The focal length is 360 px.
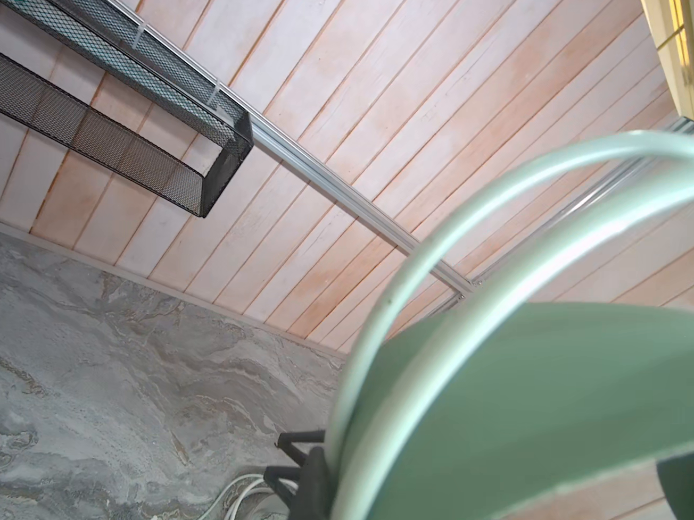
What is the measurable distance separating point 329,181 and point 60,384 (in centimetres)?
50.0

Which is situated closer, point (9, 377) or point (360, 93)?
point (9, 377)

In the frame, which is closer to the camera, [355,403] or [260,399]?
[355,403]

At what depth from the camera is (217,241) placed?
28.44 inches

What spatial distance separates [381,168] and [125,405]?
0.585m

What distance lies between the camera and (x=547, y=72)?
0.693 metres

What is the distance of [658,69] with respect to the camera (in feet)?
2.425

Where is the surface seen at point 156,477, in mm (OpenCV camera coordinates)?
(-270, 287, 497)

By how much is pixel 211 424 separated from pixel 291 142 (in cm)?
47.0

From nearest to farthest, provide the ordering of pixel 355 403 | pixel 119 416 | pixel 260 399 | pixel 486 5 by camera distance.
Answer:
pixel 355 403
pixel 119 416
pixel 486 5
pixel 260 399

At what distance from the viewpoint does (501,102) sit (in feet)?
2.313

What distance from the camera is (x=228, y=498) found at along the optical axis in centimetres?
55.1

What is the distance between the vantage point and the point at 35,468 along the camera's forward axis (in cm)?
41.1

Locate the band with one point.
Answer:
(554, 400)

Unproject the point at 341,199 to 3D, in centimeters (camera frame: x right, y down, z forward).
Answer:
(-1.3, -10.8, 68.6)

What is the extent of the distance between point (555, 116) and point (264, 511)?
888 millimetres

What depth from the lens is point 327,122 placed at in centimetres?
63.8

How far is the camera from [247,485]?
1.919 feet
